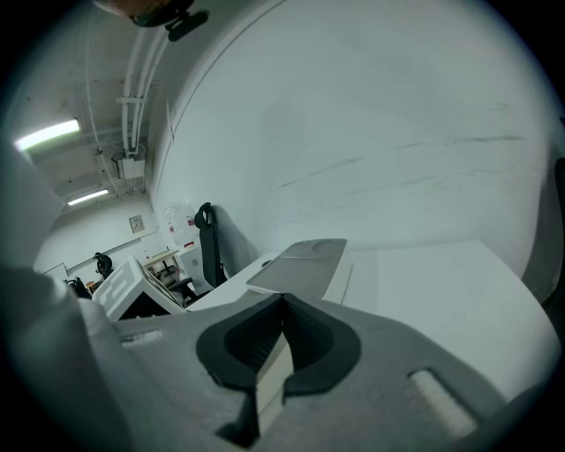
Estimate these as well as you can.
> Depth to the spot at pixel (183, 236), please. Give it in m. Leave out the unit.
1.182
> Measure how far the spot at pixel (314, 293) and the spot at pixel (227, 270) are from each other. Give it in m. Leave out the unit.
1.176
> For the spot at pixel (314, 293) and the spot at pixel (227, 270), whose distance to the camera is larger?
spot at pixel (227, 270)
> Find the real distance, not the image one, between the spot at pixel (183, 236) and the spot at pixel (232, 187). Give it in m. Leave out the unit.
0.902
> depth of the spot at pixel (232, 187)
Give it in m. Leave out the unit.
0.766
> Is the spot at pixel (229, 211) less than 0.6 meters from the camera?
No
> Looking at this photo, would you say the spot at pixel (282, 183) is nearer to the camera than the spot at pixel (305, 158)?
No
